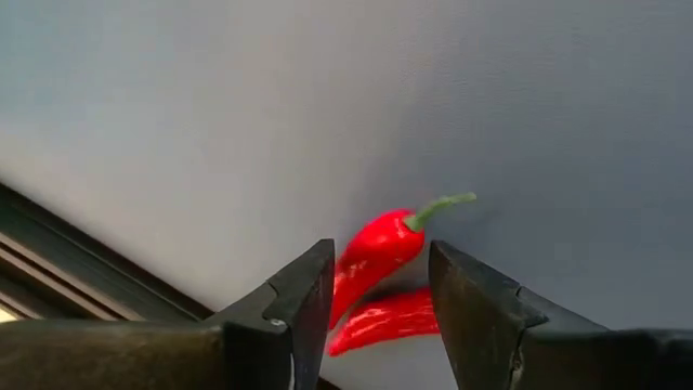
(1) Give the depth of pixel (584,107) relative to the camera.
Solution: 8.5 centimeters.
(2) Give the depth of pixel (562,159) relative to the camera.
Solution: 9.2 centimeters.
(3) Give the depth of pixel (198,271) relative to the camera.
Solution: 15.6 centimeters.
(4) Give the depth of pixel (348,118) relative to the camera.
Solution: 10.4 centimeters.
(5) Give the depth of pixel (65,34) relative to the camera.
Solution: 12.3 centimeters.
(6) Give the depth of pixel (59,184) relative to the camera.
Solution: 16.0 centimeters.
